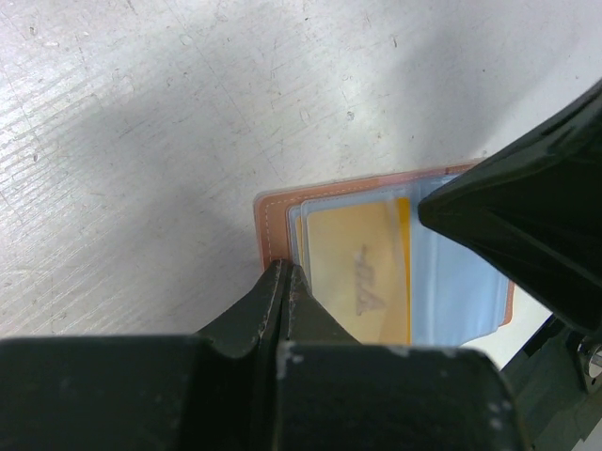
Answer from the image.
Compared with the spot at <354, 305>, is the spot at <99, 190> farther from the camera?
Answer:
no
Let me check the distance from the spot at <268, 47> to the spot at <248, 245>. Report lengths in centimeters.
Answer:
7.5 cm
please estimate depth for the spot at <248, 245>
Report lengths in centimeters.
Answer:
14.7 cm
